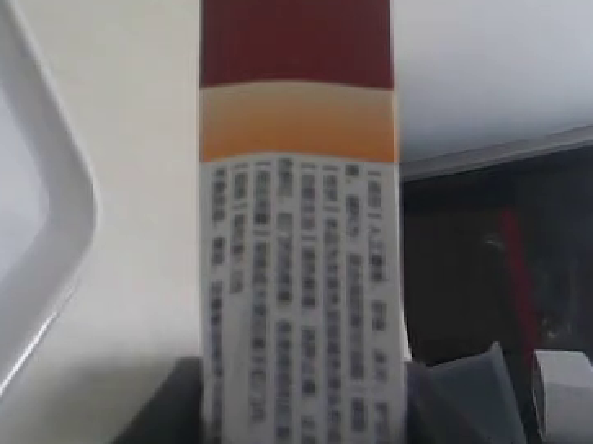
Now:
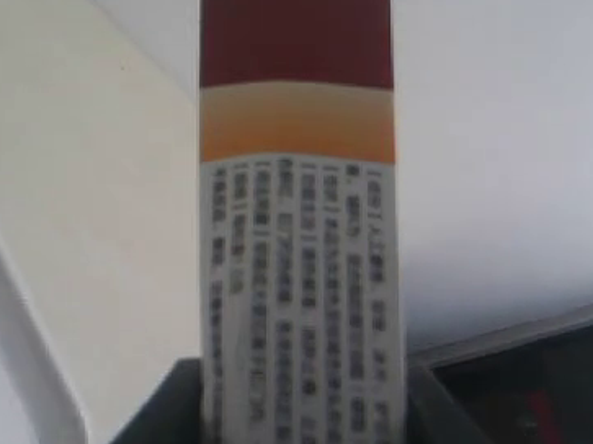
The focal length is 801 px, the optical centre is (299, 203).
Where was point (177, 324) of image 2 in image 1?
[169, 113]
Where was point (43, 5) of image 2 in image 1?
out of view
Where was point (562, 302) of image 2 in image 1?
[543, 128]
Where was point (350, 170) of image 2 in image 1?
moved
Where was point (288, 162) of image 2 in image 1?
moved
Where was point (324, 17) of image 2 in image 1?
moved
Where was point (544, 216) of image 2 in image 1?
[541, 37]
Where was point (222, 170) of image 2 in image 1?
moved
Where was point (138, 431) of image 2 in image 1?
on the gripper
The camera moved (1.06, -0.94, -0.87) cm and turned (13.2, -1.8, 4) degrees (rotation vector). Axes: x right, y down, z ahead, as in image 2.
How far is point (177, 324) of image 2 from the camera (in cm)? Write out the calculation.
Same point in image 1: (169, 113)
Lens distortion: small
Without the rotation = (169, 113) rotated by (-13.2, 1.8, -4) degrees = (195, 307)
Parallax in x = 195 - 177 = 18 px
Pixels from centre = 195 - 299 = -104 px
Depth = (focal length * move right - pixels from centre * move ahead) / parallax = (801 * 1.06 - (-104) * (-0.87)) / 18 = (849.06 - 90.48) / 18 = 758.58 / 18 = 42.1 cm
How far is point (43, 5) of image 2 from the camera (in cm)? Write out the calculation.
Same point in image 1: out of view, so can't triangulate
Depth ~ 39.8 cm
